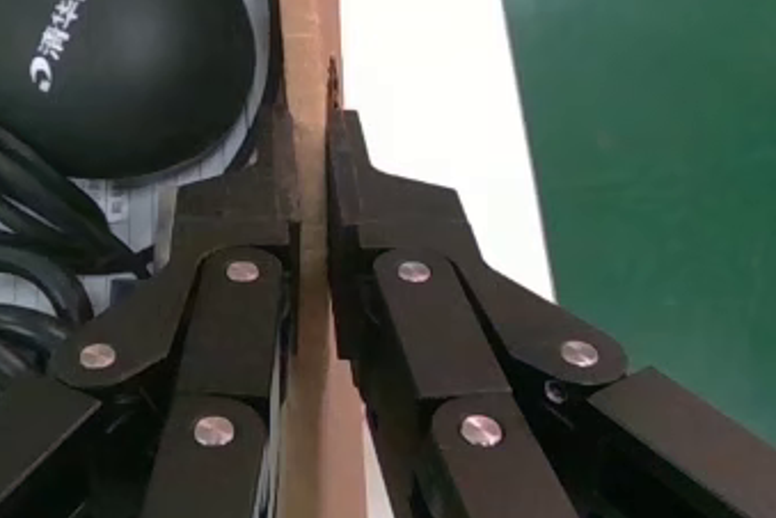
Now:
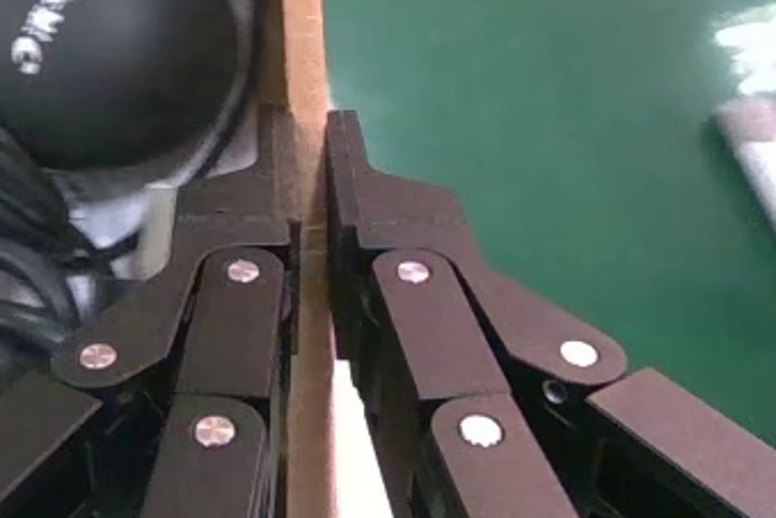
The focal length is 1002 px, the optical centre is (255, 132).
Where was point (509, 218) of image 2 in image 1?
[701, 18]
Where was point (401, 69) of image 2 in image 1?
out of view
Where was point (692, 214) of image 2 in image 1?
out of view
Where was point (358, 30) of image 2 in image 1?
out of view
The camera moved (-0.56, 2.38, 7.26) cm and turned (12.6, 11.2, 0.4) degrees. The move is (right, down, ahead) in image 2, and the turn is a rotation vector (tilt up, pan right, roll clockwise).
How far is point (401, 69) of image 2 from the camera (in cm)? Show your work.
Match in image 1: out of view, so can't triangulate
Depth by eye ≈ 98.1 cm
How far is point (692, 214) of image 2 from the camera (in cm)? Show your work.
Match in image 1: out of view, so can't triangulate
Depth by eye ≈ 90.7 cm
